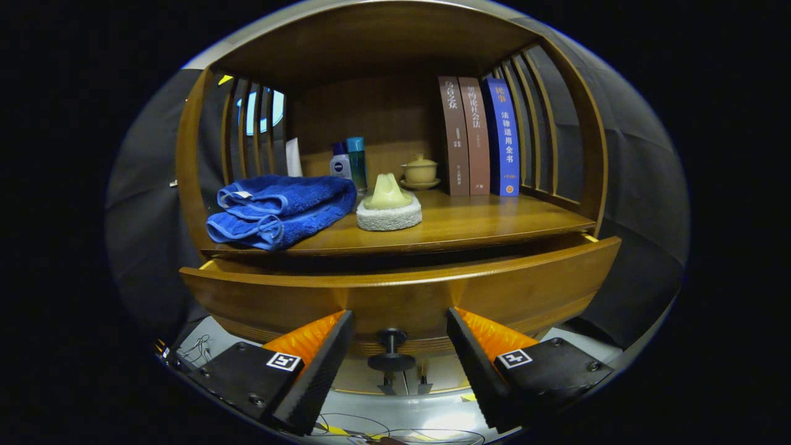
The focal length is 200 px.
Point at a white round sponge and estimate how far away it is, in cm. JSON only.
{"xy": [399, 218], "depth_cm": 19.9}
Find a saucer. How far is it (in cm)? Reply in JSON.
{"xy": [424, 186], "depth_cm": 39.5}
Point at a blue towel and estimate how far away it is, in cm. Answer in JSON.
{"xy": [281, 207], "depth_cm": 18.8}
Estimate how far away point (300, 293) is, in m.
0.12
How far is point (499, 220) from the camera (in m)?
0.21
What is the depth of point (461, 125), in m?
0.29
